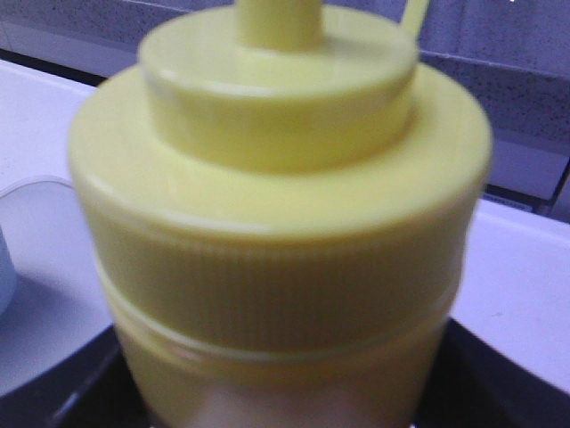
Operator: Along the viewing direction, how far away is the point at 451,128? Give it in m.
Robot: 0.06 metres
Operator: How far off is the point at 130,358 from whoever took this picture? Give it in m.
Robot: 0.07 metres
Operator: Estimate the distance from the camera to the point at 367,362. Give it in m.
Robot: 0.06 metres
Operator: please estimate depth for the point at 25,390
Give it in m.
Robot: 0.06 metres
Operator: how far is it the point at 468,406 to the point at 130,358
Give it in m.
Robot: 0.05 metres
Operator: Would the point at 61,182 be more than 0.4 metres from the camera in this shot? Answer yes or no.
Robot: no
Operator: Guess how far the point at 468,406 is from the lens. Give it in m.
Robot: 0.07 metres
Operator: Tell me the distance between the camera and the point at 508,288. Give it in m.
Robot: 0.25 metres
